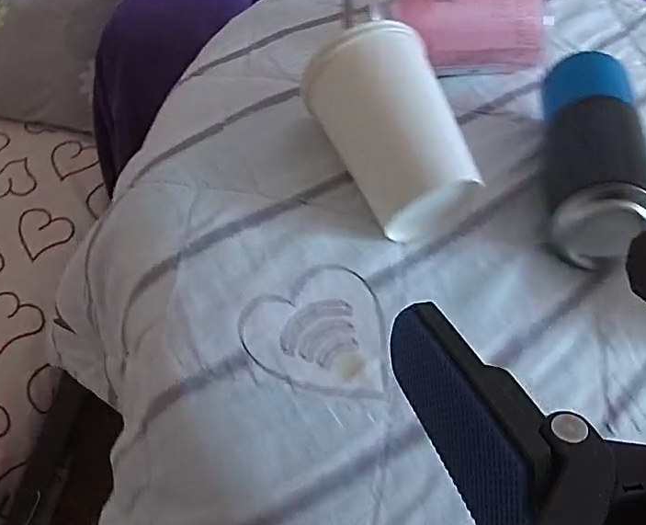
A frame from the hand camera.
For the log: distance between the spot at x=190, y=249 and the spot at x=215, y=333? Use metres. roughly 0.046 m
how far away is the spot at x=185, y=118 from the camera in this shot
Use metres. roughly 0.319 m
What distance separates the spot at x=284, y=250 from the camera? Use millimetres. roughly 269 mm
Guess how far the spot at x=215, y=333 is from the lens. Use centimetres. roughly 24.4 cm
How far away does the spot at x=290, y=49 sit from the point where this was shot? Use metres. roughly 0.361 m
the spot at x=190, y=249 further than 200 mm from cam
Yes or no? yes
